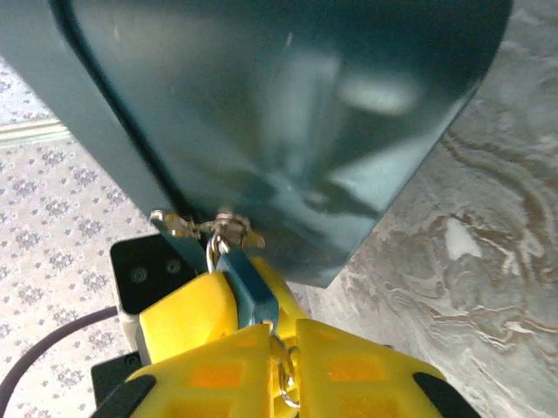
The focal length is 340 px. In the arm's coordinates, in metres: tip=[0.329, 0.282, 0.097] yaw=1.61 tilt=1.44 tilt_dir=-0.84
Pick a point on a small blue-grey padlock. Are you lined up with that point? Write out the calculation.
Small blue-grey padlock: pixel (256, 302)
Spot straight below the gripper: (550, 287)
Gap right in the picture ≈ -0.010 m
Gap up in the picture ≈ 0.001 m
Picture right, in the arm's axes = (cos(yaw), sin(yaw)) = (cos(1.61), sin(1.61)) = (-0.039, 0.999)
Picture up, in the arm's axes = (-sin(yaw), cos(yaw)) = (-0.999, -0.039)
Move = gap right * picture right + gap up * picture up = -0.010 * (-0.039, 0.999) + 0.001 * (-0.999, -0.039) = (-0.001, -0.010) m
Goal = tip + move = (0.329, 0.282) + (-0.001, -0.010) = (0.328, 0.272) m
Length of the move = sqrt((-0.001)^2 + (-0.010)^2) = 0.010 m
Lined up (within 0.02 m)? 0.010 < 0.02, so yes
